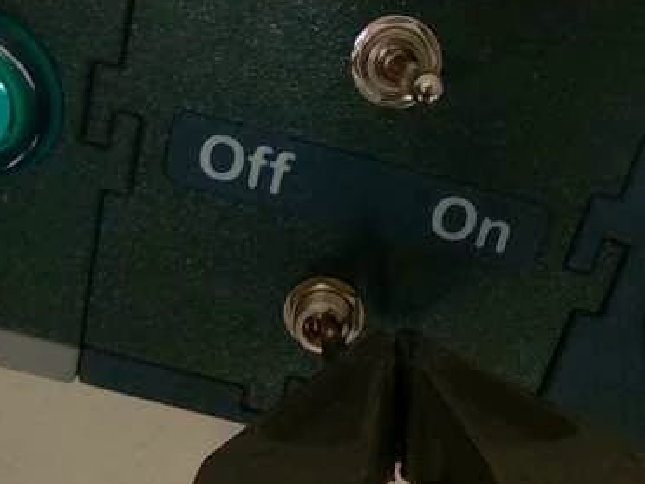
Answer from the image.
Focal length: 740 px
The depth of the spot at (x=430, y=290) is 6.0 inches.
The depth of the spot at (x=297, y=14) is 5.3 inches.
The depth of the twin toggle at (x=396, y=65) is 5.3 inches.
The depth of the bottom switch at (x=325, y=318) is 6.0 inches.
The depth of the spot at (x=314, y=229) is 5.9 inches.
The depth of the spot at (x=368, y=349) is 5.0 inches.
